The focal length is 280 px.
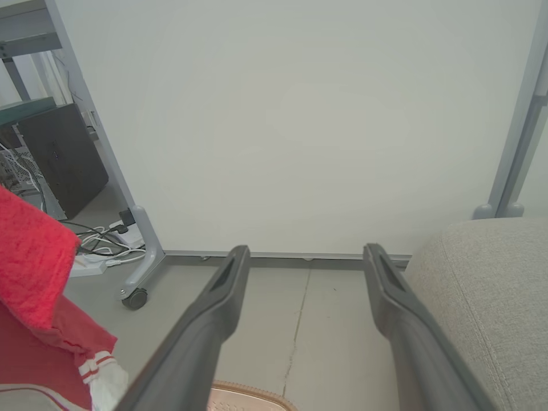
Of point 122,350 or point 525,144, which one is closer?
point 525,144

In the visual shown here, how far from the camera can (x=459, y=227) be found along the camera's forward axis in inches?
16.48

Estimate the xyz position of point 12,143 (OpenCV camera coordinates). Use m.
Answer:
(-1.071, -0.253, 1.243)

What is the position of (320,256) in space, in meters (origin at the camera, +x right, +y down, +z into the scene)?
(0.141, 0.153, 0.828)

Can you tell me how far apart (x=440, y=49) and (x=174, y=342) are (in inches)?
26.59

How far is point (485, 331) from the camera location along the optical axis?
0.830ft

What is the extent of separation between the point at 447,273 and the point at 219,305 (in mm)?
371

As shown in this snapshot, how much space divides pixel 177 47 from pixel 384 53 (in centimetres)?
43.3

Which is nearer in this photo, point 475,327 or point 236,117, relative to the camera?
point 475,327

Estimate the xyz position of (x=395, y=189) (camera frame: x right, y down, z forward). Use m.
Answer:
(0.306, -0.042, 0.685)

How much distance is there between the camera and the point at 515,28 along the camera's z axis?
1.605 ft

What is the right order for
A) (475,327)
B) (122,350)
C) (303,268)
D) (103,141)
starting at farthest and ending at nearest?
(303,268), (103,141), (122,350), (475,327)

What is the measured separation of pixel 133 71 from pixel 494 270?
79.0 cm

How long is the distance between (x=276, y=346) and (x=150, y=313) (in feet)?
1.285

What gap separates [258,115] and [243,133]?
0.060 metres

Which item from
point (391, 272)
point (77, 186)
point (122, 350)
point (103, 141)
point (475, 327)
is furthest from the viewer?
point (77, 186)

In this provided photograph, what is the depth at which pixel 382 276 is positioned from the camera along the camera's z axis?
85 mm

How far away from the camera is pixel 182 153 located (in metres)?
0.759

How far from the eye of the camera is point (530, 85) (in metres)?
0.525

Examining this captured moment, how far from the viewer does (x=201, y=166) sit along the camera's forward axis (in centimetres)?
76.6

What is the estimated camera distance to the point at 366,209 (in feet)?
2.384

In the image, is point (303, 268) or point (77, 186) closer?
point (303, 268)

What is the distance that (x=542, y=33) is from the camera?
0.483 m
